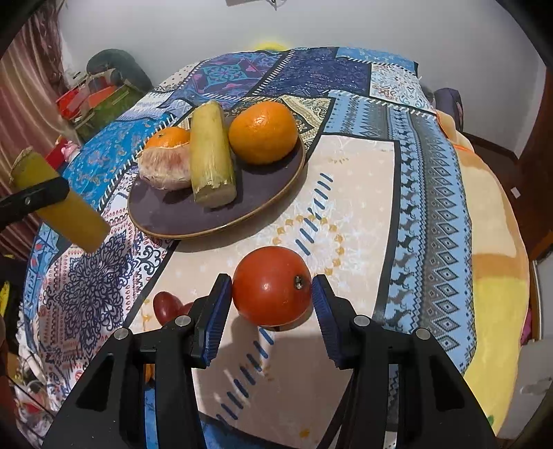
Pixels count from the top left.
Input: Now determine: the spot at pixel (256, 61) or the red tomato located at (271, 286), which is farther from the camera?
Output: The spot at pixel (256, 61).
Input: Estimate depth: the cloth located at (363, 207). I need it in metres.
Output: 0.164 metres.
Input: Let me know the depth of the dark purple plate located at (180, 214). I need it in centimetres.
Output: 18.3 centimetres.
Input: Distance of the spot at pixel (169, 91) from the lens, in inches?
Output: 15.2 inches.
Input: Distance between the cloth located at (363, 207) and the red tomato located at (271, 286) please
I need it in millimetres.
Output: 107 millimetres.
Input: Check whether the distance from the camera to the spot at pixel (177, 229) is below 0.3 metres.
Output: Yes.
